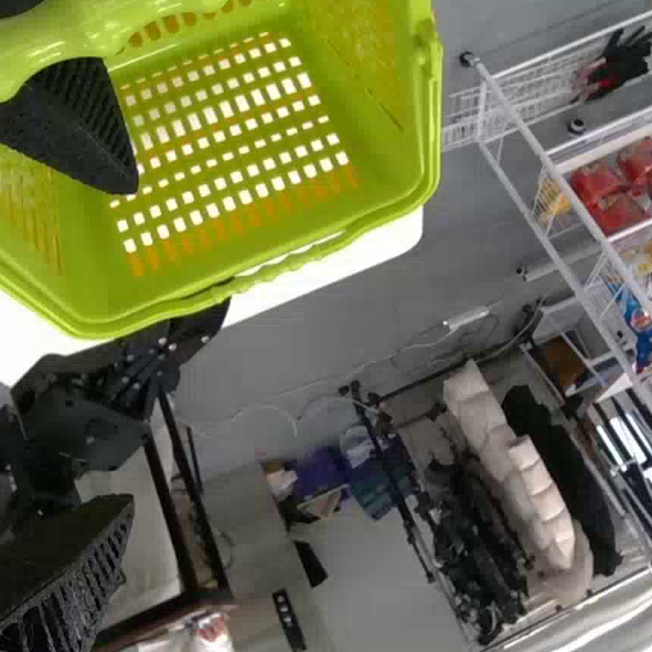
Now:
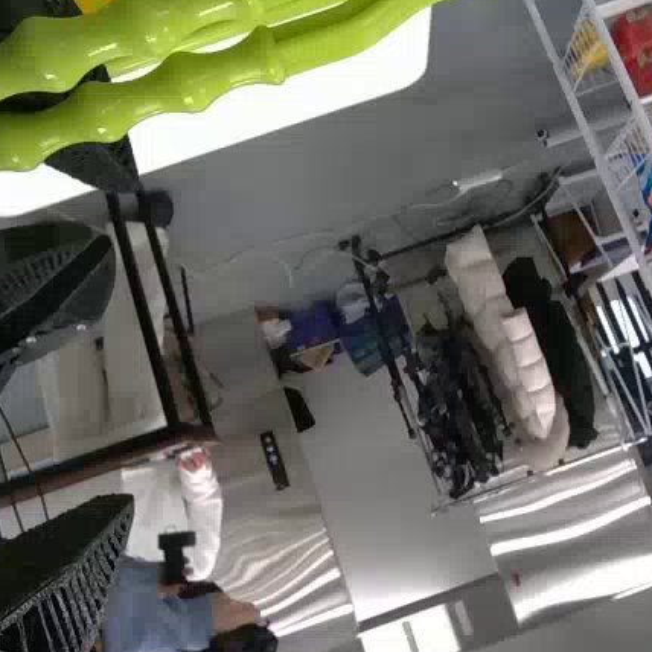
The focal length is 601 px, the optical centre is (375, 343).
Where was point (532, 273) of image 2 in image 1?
[529, 400]
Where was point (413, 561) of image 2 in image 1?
out of view
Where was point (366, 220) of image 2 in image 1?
[364, 365]
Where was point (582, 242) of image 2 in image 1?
[573, 365]
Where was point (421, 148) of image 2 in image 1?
[410, 294]
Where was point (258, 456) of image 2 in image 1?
[272, 618]
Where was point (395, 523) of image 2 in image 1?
out of view
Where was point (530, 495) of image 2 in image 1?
[564, 634]
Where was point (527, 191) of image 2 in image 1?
[514, 323]
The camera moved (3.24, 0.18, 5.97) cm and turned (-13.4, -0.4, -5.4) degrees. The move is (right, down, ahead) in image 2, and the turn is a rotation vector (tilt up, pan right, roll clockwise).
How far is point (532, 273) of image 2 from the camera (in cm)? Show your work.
Same point in image 1: (529, 400)
Lens distortion: small
Without the rotation = (529, 400) rotated by (13.4, 0.4, 5.4) degrees = (534, 274)
Parallax in x = 534 - 532 = 2 px, too small to triangulate
Depth by eye ≈ 334.6 cm
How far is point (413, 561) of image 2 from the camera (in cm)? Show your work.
Same point in image 1: out of view, so can't triangulate
Depth by eye ≈ 481.5 cm
